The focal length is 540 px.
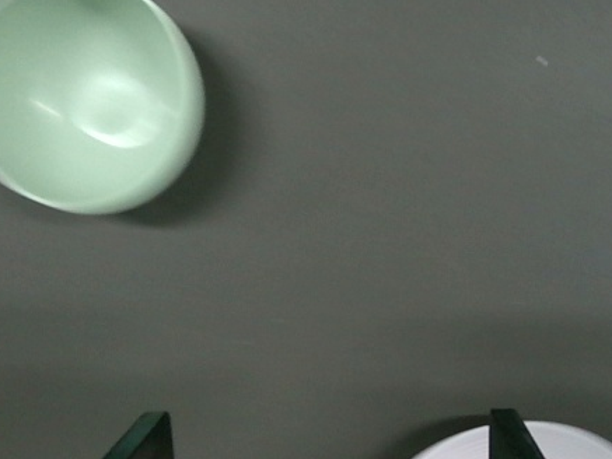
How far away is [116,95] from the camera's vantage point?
0.376 m

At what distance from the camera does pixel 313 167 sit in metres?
0.373

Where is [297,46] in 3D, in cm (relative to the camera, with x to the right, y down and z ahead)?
(-0.5, -12.1, 36.5)

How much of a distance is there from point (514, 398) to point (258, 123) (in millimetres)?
268

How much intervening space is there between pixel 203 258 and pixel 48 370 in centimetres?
13.9

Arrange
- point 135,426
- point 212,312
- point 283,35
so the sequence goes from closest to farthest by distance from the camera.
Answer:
point 135,426 → point 283,35 → point 212,312

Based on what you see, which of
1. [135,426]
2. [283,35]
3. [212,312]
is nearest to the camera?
[135,426]

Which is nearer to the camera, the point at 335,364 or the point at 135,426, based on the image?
the point at 135,426

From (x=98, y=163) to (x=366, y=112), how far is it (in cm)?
18.1

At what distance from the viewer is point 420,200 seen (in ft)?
1.216

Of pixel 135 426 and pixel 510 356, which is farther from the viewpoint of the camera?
pixel 510 356

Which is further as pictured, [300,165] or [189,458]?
[189,458]

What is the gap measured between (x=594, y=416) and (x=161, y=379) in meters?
0.318

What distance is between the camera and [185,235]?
1.262 feet

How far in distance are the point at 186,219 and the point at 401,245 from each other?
148 millimetres

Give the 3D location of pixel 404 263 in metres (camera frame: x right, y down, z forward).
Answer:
(0.069, 0.024, 0.376)

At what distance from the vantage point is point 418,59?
1.186 ft

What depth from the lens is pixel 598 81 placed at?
13.90 inches

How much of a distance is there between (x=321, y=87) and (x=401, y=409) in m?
0.235

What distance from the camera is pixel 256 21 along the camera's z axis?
36.6cm

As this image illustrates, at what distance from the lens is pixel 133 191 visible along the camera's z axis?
0.330 meters

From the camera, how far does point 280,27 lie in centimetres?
36.5

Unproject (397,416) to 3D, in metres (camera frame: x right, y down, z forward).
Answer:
(0.067, 0.137, 0.389)
